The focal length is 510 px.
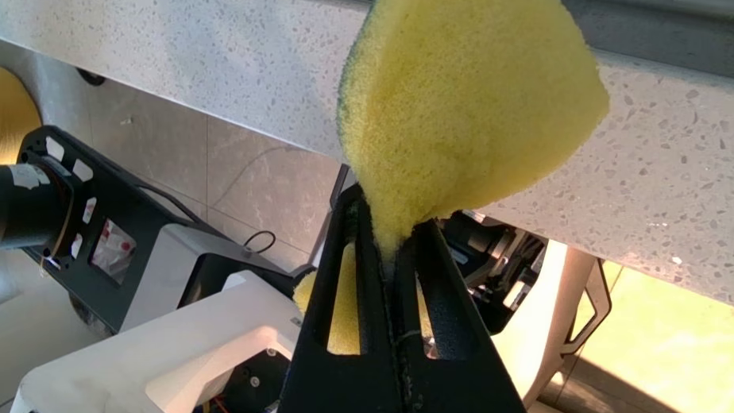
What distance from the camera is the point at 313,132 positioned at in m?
0.347

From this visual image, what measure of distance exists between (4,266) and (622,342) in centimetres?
312.2

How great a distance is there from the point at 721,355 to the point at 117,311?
120.4cm

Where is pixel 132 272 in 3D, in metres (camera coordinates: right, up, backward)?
(-0.238, -0.067, -0.502)

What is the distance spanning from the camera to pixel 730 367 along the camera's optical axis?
44.34 inches

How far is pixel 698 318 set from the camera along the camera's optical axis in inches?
44.38

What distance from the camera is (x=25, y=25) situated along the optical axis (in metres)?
0.467

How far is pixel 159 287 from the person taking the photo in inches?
19.11

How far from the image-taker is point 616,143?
0.867 ft

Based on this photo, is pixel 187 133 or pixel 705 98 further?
pixel 187 133

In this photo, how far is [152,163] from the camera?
181.0 cm

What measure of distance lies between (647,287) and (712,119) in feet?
3.416

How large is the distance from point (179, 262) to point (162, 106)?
54.36 inches

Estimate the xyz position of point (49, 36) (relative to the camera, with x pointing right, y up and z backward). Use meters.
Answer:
(-0.292, 0.156, -0.455)

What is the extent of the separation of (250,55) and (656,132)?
248 mm

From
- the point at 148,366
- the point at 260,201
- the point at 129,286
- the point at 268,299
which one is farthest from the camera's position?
the point at 260,201

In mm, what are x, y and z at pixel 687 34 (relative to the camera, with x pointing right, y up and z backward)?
(202, 109, -342)

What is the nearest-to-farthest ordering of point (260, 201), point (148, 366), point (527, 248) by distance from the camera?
point (148, 366), point (527, 248), point (260, 201)

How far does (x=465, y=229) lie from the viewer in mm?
1071

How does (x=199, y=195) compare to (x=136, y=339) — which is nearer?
(x=136, y=339)

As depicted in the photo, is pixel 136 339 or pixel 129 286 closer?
pixel 136 339

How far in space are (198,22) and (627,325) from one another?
1.170 m

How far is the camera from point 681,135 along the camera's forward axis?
9.88 inches
